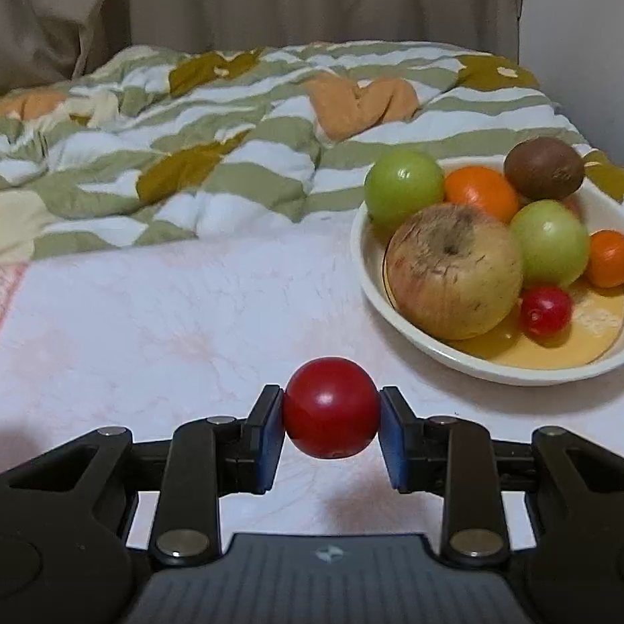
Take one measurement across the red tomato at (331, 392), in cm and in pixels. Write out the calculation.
Actual span ~ 2.8 cm
Edge pixels: (331, 357), (331, 458)
Span in pixels = 458 - 357 = 101 px
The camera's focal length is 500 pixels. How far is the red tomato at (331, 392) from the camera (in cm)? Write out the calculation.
Depth = focal length * actual span / span in pixels = 500 * 2.8 / 101 = 13.9 cm
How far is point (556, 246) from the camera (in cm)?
26.4
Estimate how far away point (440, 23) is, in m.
1.330
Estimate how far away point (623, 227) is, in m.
0.304
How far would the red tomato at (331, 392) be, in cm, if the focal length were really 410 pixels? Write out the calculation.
Depth = focal length * actual span / span in pixels = 410 * 2.8 / 101 = 11.4 cm
